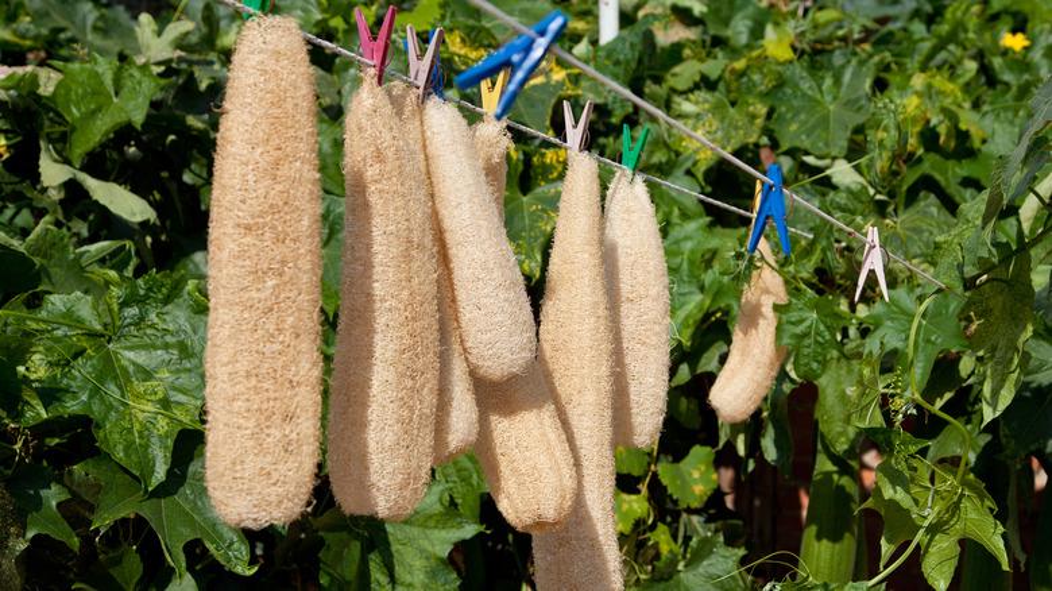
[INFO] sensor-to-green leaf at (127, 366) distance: 1.242 m
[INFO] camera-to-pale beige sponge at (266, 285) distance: 0.806 m
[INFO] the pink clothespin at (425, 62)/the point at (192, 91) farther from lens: the point at (192, 91)
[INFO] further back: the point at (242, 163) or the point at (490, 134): the point at (490, 134)
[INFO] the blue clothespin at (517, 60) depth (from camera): 0.905 m
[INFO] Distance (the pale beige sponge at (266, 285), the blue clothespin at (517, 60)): 0.268 m
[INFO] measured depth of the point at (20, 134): 1.535 m
